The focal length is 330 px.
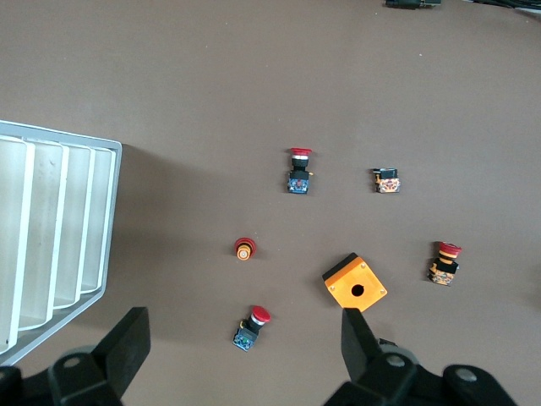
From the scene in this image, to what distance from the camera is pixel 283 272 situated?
61.5 cm

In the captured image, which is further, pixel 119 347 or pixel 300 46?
pixel 300 46

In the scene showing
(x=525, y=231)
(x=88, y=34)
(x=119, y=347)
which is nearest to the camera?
(x=119, y=347)

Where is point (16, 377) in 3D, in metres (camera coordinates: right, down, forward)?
(-0.081, 0.054, 0.103)

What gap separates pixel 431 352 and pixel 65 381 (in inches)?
27.55

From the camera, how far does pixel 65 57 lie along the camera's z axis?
564 mm

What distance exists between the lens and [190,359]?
2.077 feet

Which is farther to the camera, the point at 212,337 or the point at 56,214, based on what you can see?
the point at 212,337

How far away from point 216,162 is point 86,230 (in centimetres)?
23.9

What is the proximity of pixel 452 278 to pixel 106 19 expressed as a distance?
0.783m

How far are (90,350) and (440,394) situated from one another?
0.385 ft

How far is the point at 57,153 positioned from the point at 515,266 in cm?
79.4

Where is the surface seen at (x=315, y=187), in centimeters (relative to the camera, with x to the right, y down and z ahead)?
(7.8, -3.5, 59.8)

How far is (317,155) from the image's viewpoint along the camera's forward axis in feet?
1.940

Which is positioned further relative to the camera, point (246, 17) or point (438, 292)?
point (438, 292)

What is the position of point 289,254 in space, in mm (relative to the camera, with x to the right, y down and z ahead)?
(31, 88, 612)

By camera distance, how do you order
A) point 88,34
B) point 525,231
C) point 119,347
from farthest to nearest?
point 525,231 > point 88,34 > point 119,347

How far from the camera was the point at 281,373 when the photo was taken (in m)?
0.640

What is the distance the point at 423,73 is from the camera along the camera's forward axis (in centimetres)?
57.8

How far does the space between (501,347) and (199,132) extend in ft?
2.346

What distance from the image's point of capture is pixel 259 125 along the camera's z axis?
0.584 m

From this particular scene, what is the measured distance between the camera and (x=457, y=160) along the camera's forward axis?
1.961 ft

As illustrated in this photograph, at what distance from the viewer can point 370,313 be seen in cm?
62.8
